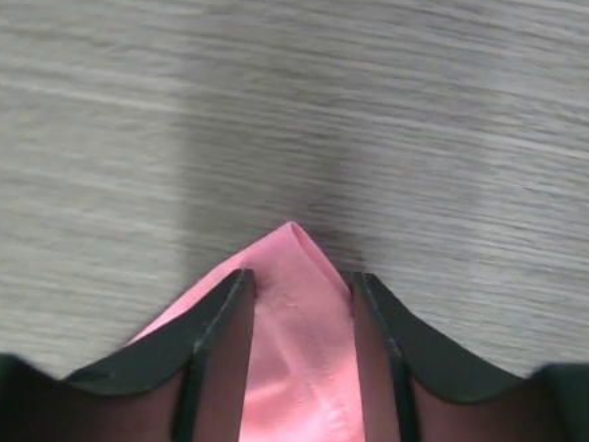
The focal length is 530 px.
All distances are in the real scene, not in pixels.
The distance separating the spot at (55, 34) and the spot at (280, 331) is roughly 10 centimeters.
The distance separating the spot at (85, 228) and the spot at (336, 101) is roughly 8 centimeters.
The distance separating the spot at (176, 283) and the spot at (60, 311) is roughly 4 centimeters.
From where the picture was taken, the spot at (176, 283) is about 15 centimeters away.
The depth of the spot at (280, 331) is 15 centimeters.
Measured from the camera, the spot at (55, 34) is 14 centimeters away.
